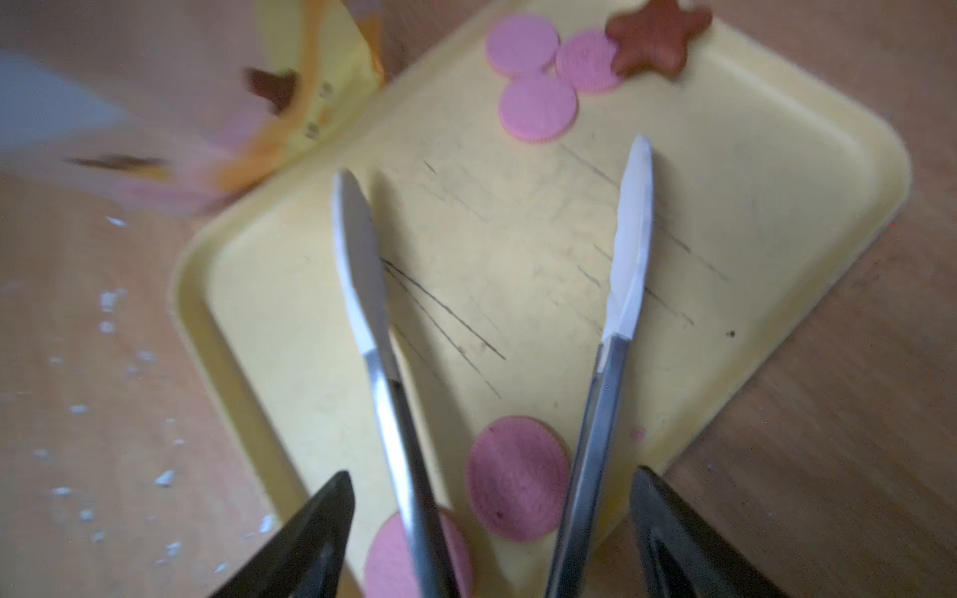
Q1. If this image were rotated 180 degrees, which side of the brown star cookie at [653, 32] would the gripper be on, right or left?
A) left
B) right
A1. B

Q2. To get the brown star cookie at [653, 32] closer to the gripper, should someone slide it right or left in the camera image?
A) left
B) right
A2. A

